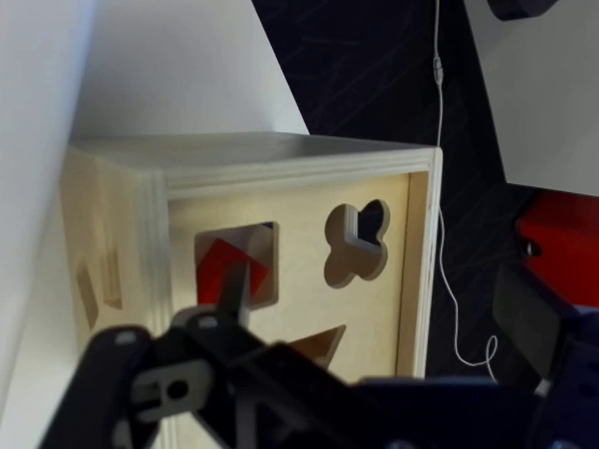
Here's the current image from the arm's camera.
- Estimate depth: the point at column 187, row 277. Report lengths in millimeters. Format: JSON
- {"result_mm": 160}
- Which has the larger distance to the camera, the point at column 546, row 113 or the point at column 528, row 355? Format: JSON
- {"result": "point at column 546, row 113"}
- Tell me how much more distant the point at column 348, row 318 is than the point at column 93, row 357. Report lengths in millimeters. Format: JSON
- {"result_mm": 119}
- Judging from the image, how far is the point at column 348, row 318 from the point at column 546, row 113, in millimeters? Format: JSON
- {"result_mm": 1462}
